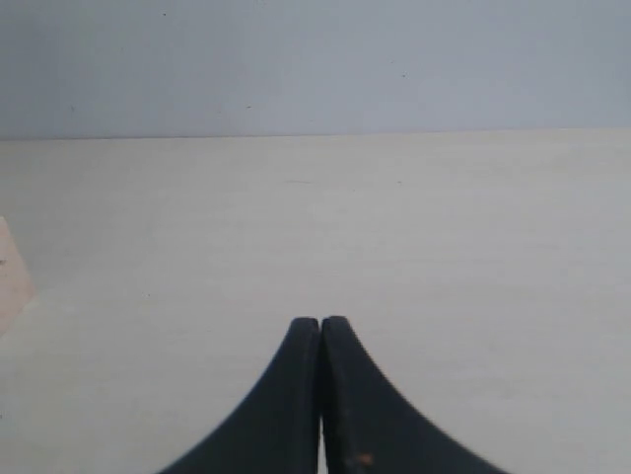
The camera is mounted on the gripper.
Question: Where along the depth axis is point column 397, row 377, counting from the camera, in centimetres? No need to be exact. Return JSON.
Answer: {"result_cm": 33}

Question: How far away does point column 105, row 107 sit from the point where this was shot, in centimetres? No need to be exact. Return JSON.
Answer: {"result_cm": 67}

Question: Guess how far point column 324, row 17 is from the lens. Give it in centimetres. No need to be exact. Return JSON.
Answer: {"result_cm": 60}

